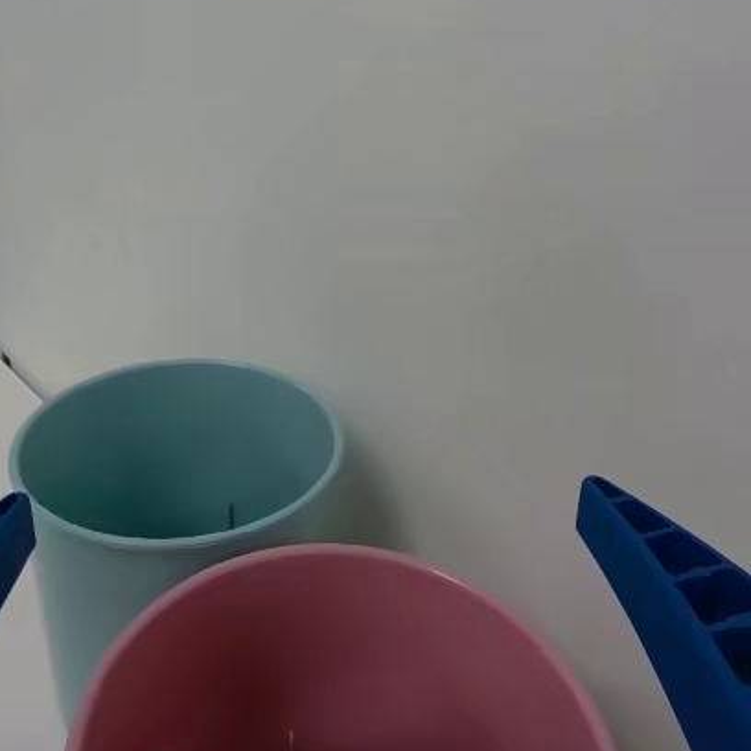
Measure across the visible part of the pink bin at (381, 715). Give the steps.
Real size ≈ 16.3 cm
Opposite edges: (78, 715), (597, 715)
Size in the image = 597 − 78 = 519 px
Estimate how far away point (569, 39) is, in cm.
27.2
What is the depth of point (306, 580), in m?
0.30
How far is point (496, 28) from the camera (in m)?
0.29
